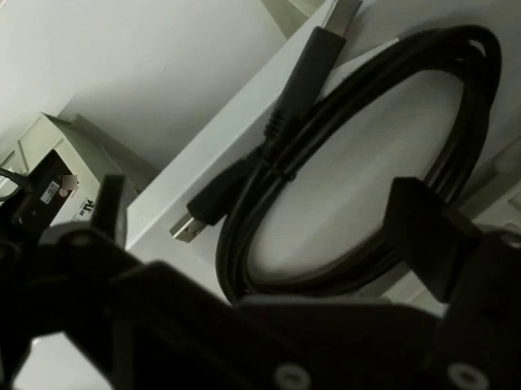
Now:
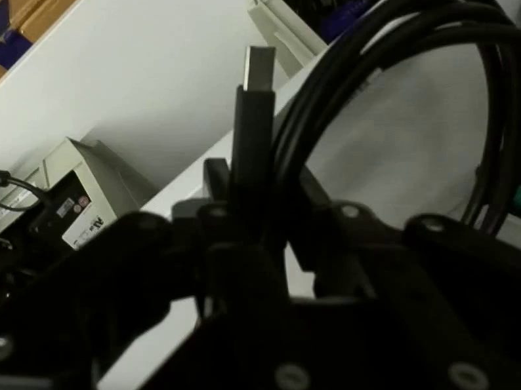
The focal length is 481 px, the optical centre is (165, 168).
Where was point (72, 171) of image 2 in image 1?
[53, 151]
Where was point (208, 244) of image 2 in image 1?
on the gripper
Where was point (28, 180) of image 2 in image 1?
[4, 166]
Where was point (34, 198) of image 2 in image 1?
[13, 186]
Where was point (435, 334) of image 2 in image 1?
on the gripper
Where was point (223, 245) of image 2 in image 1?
on the gripper
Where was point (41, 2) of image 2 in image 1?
out of view
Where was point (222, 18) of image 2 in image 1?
out of view
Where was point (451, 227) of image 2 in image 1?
on the gripper
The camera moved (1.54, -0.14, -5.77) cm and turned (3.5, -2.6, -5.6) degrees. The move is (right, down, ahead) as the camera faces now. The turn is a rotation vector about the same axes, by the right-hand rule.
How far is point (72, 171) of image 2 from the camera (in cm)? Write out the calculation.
In image 1: (53, 151)
Lens distortion: small
Without the rotation = (53, 151) rotated by (-3.5, 2.6, 5.6) degrees = (77, 171)
Parallax in x = 77 - 72 = 5 px, too small to triangulate
Depth ≈ 50.9 cm
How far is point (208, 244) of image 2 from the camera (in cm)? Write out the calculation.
In image 1: it moves with the camera, so can't triangulate
Depth ≈ 11.1 cm
